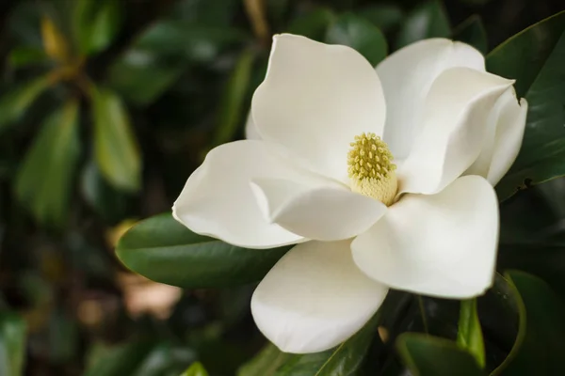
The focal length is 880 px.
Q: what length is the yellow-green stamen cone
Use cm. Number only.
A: 4.2
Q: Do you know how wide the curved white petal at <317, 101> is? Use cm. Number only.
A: 7.7
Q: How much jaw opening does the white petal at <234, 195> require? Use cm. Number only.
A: 6.2
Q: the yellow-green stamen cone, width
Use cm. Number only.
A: 2.5
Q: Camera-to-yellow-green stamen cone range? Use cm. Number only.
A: 48.6
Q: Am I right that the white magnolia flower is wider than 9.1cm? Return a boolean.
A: true
